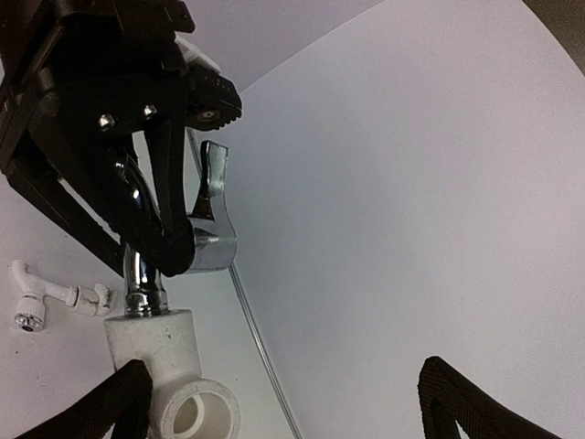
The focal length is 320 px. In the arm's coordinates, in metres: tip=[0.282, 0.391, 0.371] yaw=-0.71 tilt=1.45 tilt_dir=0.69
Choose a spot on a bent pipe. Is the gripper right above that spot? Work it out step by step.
Bent pipe: pixel (42, 285)
Where the gripper would land: (225, 394)
Offset right in the picture ≈ -0.055 m
Offset up in the picture ≈ 0.149 m
Picture right, in the arm's axes = (cos(yaw), sin(yaw)) = (cos(-0.71), sin(-0.71)) = (0.758, -0.652)
Picture up, in the arm's axes = (-sin(yaw), cos(yaw)) = (0.652, 0.758)
Move = offset right * picture right + offset up * picture up = -0.055 * (0.758, -0.652) + 0.149 * (0.652, 0.758) = (0.055, 0.149) m
Goal = tip + move = (0.282, 0.391) + (0.055, 0.149) = (0.337, 0.540) m
Distance to move = sqrt(0.055^2 + 0.149^2) = 0.159 m
Lined up (within 0.02 m)? 0.159 >= 0.02, so no
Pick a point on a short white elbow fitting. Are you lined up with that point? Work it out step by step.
Short white elbow fitting: pixel (157, 352)
Where the gripper would land: (225, 394)
Offset right in the picture ≈ -0.029 m
Offset up in the picture ≈ 0.006 m
Picture right, in the arm's axes = (cos(yaw), sin(yaw)) = (cos(-0.71), sin(-0.71)) = (0.758, -0.652)
Picture up, in the arm's axes = (-sin(yaw), cos(yaw)) = (0.652, 0.758)
Move = offset right * picture right + offset up * picture up = -0.029 * (0.758, -0.652) + 0.006 * (0.652, 0.758) = (-0.018, 0.023) m
Goal = tip + move = (0.282, 0.391) + (-0.018, 0.023) = (0.264, 0.414) m
Distance to move = sqrt((-0.018)^2 + 0.023^2) = 0.029 m
Lined up (within 0.02 m)? 0.029 >= 0.02, so no
